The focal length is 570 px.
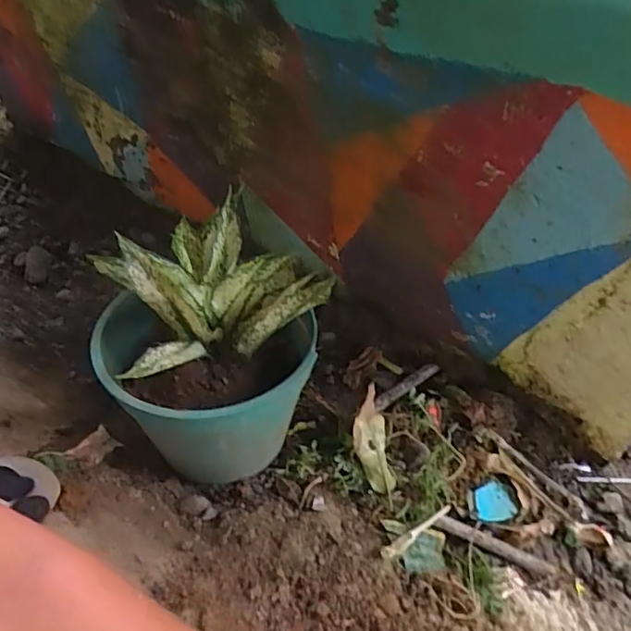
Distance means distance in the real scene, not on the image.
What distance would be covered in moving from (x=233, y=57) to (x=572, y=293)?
1.626 feet

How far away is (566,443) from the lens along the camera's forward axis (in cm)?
73.7

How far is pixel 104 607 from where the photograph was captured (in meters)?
0.299

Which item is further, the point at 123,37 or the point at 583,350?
the point at 123,37

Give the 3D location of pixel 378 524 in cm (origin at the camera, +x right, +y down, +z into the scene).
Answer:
(7.0, 22.9, 62.3)

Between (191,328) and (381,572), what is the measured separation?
316mm

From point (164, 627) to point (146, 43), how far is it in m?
0.741

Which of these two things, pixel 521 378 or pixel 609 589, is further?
pixel 521 378

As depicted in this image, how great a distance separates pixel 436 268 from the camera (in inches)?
28.30

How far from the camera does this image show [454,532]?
64.0 cm

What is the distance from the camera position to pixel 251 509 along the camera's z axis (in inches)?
24.44

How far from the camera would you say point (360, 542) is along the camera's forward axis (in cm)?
60.1

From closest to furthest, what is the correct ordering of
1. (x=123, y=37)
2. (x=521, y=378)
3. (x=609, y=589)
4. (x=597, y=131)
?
(x=597, y=131)
(x=609, y=589)
(x=521, y=378)
(x=123, y=37)

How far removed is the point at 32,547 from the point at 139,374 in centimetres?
23.5

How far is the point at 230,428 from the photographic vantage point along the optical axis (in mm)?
537

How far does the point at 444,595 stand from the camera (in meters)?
0.571

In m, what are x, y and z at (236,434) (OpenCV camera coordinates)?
(-0.077, 0.116, 0.552)

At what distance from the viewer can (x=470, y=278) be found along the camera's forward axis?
27.13 inches

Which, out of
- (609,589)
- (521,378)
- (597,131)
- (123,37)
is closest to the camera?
(597,131)

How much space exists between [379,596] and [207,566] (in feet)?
0.568

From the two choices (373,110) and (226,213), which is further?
(373,110)

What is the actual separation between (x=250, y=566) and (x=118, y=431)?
0.816 ft

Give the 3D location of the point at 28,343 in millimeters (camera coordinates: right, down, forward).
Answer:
(-410, 40, 810)
